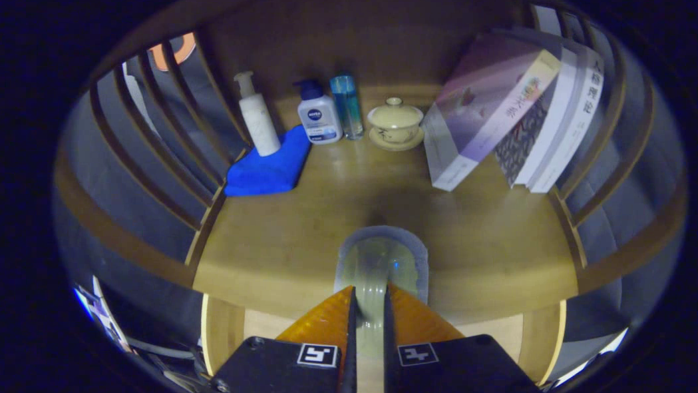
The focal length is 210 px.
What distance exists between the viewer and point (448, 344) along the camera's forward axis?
0.188 ft

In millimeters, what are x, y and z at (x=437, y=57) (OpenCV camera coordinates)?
(124, -244, 234)

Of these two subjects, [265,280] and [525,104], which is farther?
[265,280]

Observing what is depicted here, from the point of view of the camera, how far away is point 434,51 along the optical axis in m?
0.23

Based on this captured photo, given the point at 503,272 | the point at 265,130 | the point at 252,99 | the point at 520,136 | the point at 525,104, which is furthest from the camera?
the point at 265,130

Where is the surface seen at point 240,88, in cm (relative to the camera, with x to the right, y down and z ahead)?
(-18.5, -20.4, 27.5)

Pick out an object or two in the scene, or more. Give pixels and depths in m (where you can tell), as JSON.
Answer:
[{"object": "lidded tea bowl", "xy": [395, 122], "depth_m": 0.281}, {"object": "clear blue bottle", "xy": [347, 106]}, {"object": "wooden countertop", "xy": [273, 252], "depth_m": 0.252}, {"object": "blue cloth", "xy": [270, 166], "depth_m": 0.330}, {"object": "white pump bottle", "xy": [258, 119], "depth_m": 0.319}, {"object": "drawer", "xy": [227, 332]}]

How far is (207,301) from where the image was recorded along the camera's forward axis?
23.6 centimetres

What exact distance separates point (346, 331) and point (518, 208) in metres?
0.27

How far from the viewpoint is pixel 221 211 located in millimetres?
318

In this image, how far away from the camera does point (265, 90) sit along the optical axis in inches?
12.37

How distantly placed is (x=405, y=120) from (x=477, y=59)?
15.2cm

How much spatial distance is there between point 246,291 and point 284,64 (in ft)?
1.25

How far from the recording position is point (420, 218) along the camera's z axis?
0.25 m

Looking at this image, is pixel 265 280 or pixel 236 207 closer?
pixel 265 280

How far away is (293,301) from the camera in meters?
0.21

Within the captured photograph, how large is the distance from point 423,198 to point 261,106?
30.4 centimetres

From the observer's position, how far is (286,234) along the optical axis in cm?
26.7
